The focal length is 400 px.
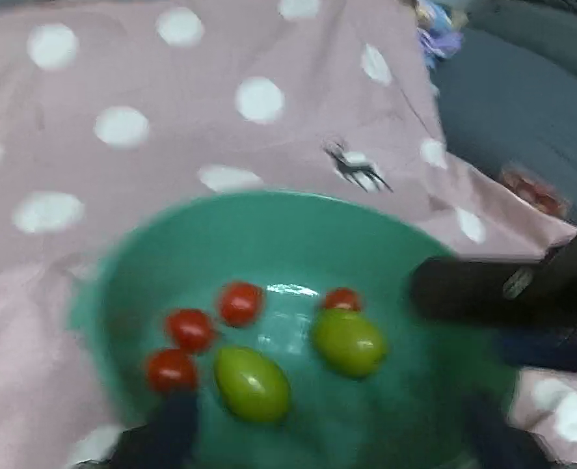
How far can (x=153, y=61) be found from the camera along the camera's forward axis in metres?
0.528

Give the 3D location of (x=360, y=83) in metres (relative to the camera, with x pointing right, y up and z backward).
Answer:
(0.105, 0.234, -0.581)

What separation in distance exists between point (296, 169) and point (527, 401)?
38.2 cm

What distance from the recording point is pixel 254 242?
269 mm

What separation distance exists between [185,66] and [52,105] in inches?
7.84

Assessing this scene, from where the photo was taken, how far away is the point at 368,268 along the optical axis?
27.4 centimetres

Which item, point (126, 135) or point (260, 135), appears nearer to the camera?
point (126, 135)

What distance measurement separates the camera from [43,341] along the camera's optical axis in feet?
0.642

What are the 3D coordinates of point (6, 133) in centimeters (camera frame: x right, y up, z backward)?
(-37.0, 14.2, -41.9)

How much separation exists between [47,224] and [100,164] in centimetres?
12.6

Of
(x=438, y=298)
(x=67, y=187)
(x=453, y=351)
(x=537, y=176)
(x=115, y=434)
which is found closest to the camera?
(x=438, y=298)

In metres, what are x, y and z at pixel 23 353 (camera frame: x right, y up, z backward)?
(-0.158, -0.063, -0.190)

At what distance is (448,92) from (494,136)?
0.140 meters

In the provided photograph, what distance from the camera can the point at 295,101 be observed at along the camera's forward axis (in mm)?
575

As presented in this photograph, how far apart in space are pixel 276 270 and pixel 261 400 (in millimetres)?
113

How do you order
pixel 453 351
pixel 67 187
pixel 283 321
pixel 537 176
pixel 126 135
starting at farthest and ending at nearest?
pixel 537 176
pixel 126 135
pixel 67 187
pixel 283 321
pixel 453 351

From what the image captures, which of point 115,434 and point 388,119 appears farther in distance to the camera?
point 388,119

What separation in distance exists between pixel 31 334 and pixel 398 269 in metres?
0.238

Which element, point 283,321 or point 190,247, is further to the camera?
point 283,321

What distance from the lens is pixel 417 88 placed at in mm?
625

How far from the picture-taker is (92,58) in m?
0.487

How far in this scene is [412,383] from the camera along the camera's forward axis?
228 mm

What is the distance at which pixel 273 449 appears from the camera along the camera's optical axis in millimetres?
186
